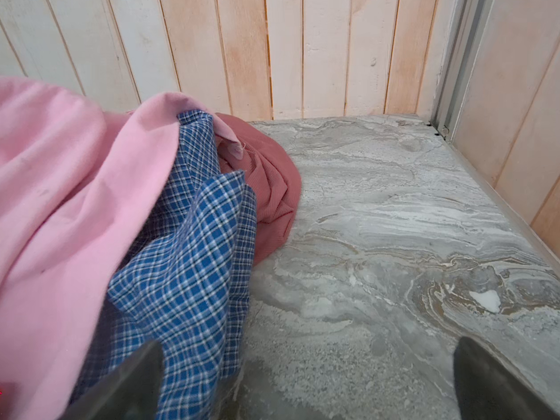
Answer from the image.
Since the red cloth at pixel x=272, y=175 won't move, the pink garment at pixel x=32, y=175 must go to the right in the image to meet it.
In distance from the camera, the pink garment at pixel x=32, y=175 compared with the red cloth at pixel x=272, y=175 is closer.
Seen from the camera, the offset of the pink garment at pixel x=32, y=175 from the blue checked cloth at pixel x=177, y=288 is 10.4 cm to the left, 4.8 cm up and 4.2 cm forward.
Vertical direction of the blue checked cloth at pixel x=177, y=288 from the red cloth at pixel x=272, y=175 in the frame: down
